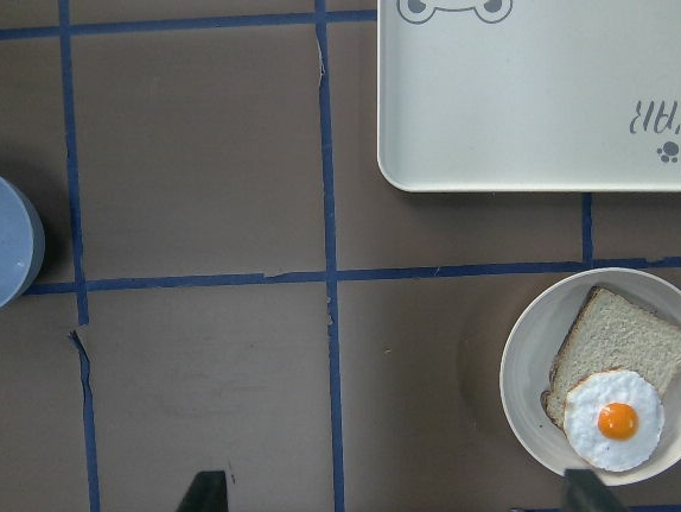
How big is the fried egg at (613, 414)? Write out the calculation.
Real size ≈ 9.1 cm
Edges: (613, 371), (613, 471)
Apparent size = 471 - 371 = 100 px
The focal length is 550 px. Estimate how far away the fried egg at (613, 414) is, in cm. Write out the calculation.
Depth = focal length * real size / apparent size = 550 * 9.1 / 100 = 50.0 cm
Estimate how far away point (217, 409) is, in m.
0.53
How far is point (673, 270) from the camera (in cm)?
51.2
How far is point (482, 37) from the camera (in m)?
0.50
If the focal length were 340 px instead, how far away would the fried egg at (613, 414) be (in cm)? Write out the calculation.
Depth = focal length * real size / apparent size = 340 * 9.1 / 100 = 30.9 cm
